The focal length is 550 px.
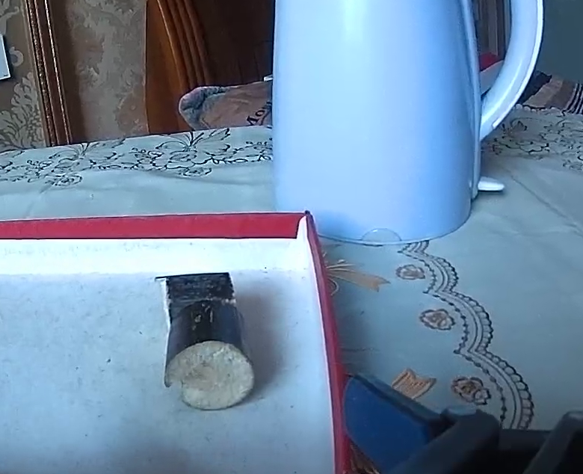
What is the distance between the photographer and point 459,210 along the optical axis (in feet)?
1.237

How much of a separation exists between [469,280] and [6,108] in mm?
954

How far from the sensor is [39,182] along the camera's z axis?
0.481 meters

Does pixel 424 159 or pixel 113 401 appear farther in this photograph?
pixel 424 159

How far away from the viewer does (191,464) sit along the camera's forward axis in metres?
0.191

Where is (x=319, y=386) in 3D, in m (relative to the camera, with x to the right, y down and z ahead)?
(0.013, 0.063, 0.231)

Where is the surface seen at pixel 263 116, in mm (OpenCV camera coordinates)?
(-49, -230, 1051)

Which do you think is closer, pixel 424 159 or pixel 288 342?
pixel 288 342

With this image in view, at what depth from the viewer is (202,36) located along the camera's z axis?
1.200 meters

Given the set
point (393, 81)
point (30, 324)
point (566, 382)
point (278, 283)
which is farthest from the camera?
point (393, 81)

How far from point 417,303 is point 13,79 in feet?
3.135

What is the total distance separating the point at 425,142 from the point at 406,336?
0.139 metres

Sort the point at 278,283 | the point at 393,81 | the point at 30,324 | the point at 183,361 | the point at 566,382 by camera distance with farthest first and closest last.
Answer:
the point at 393,81 → the point at 278,283 → the point at 30,324 → the point at 566,382 → the point at 183,361

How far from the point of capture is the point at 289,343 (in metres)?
0.259

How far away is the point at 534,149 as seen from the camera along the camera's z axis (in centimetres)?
54.4

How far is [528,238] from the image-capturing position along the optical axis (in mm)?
358

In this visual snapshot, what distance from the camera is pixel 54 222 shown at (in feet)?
1.026

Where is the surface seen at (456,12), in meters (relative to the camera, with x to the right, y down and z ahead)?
(0.114, -0.143, 0.334)

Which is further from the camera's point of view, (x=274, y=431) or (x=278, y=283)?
(x=278, y=283)

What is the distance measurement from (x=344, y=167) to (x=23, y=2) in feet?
2.916

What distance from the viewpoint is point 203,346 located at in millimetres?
203

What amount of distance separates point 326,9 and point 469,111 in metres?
0.118

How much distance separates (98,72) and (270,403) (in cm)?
110.5
